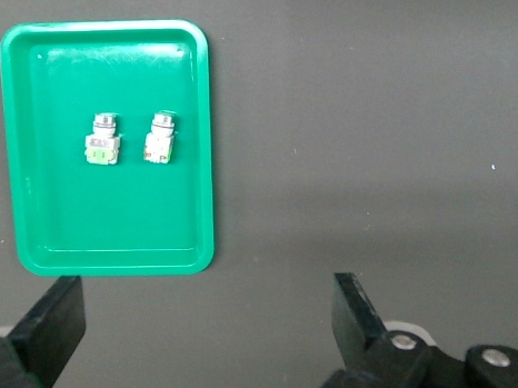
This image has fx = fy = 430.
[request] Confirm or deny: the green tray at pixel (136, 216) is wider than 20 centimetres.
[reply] Yep
